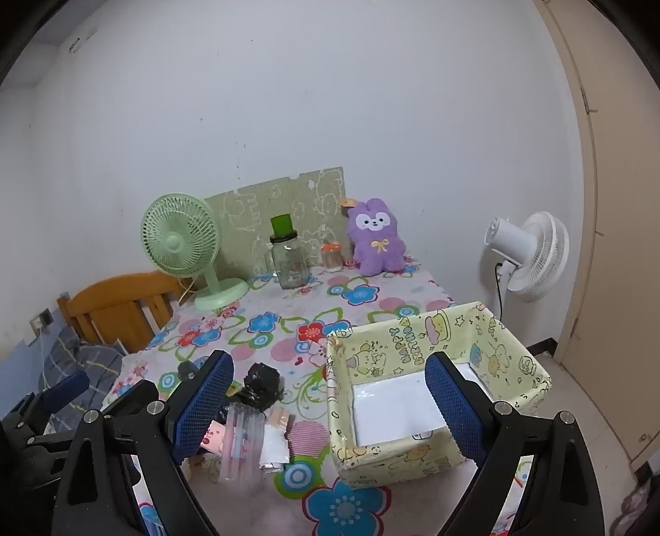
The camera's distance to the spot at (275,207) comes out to 734mm.
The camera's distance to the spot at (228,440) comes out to 221mm.
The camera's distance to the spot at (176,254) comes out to 531mm.
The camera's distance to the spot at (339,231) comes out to 765mm.
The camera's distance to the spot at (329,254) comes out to 694mm.
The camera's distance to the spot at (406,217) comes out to 751mm.
